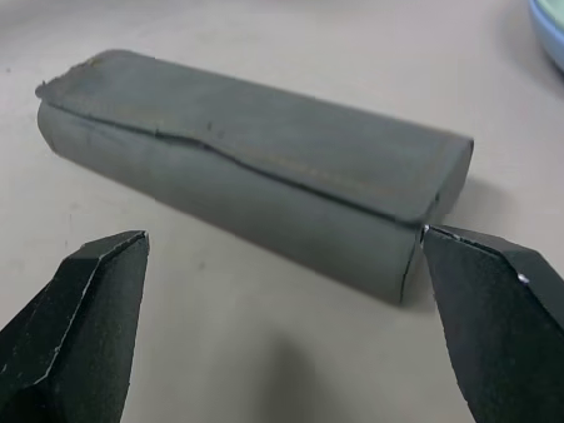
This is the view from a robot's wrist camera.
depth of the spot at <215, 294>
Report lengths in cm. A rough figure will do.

15 cm

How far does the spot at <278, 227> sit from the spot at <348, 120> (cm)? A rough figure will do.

4 cm

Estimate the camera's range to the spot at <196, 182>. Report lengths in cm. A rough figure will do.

15 cm

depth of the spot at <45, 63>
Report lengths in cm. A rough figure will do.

26 cm

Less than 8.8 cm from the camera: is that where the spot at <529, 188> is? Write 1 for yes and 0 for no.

0

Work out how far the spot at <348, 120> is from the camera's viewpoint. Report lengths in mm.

156 mm

